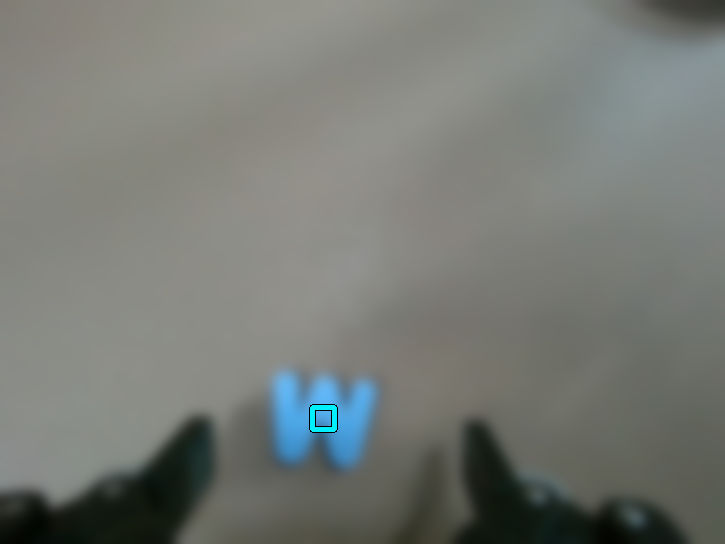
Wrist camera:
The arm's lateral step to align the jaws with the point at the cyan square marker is 0.5 cm to the left.
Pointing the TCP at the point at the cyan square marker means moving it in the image up.
